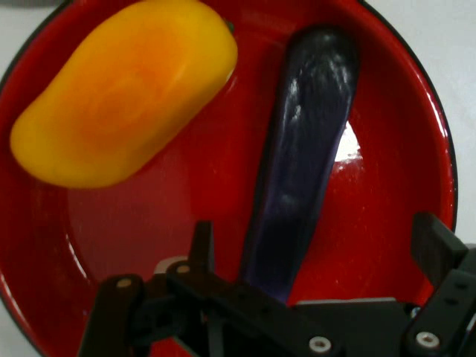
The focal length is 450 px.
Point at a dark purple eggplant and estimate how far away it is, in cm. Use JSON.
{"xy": [309, 134], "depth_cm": 21.7}
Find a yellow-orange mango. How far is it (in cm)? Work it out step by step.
Location: (123, 89)
Edges: (77, 48), (170, 141)
Apparent size = sqrt((170 - 77)**2 + (141 - 48)**2) = 132 px
True size ~ 6.0 cm
Distance from the camera = focal length * true size / apparent size = 450 * 6.0 / 132 = 20.5 cm
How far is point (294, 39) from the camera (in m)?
0.219
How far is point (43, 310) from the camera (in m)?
0.242
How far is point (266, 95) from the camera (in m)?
0.250
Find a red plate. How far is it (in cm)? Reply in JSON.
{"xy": [394, 187], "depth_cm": 25.0}
